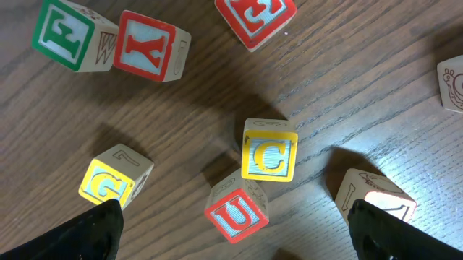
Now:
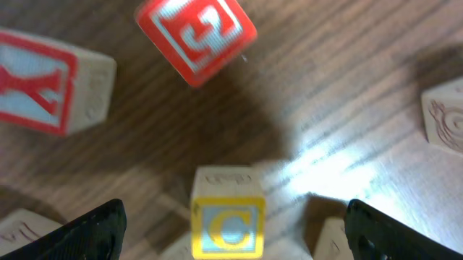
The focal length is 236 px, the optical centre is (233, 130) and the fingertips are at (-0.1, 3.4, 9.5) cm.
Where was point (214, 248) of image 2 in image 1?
[257, 171]
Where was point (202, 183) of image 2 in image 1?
[250, 125]
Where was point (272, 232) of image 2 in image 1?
[301, 176]
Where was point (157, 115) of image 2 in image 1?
[218, 76]
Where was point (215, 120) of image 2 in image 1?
[262, 81]
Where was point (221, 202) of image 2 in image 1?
[264, 135]
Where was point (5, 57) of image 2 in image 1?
[131, 28]
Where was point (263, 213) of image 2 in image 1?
[295, 147]
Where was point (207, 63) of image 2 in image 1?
[260, 32]
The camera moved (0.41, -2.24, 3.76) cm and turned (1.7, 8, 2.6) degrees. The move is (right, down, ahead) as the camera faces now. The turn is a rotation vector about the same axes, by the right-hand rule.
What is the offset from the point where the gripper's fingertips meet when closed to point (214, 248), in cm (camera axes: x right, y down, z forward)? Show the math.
Match in image 1: (257, 171)
Lens distortion: small
Corrected for the turn = (257, 171) rotated by (-1.7, -8, -2.6) degrees = (226, 178)
Parallax in y = 178 − 248 = -70 px
Pixels from centre = 178 − 130 = 48 px
Depth = (focal length × move down − pixels from centre × move ahead) / parallax = (236 × (-2.24) − 48 × 3.76) / (-70) = (-528.64 − 180.48) / (-70) = -709.12 / (-70) = 10.1 cm
Right of the camera = (x − centre x) × depth / focal length = (214 − 233) × 10.1 / 236 = -0.8 cm
Down from the camera = (y − centre y) × depth / focal length = (248 − 130) × 10.1 / 236 = 5.0 cm
Offset = (right, down, depth) − fingertips = (-0.8, 5.0, 10.1) − (-0.1, 3.4, 9.5) = (-0.7, 1.6, 0.6) cm
Between the fingers? no
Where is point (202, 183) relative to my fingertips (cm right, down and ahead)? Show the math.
Match in image 1: (250, 125)
Lens distortion: small
Corrected for the turn = (250, 125) rotated by (-1.7, -8, -2.6) degrees = (217, 132)
Parallax in y = 132 − 183 = -51 px
Pixels from centre = 132 − 130 = 2 px
Depth = (focal length × move down − pixels from centre × move ahead) / parallax = (236 × (-2.24) − 2 × 3.76) / (-51) = (-528.64 − 7.52) / (-51) = -536.16 / (-51) = 10.5 cm
Right of the camera = (x − centre x) × depth / focal length = (202 − 233) × 10.5 / 236 = -1.4 cm
Down from the camera = (y − centre y) × depth / focal length = (183 − 130) × 10.5 / 236 = 2.4 cm
Offset = (right, down, depth) − fingertips = (-1.4, 2.4, 10.5) − (-0.1, 3.4, 9.5) = (-1.3, -1.0, 1.0) cm
Between the fingers? maybe
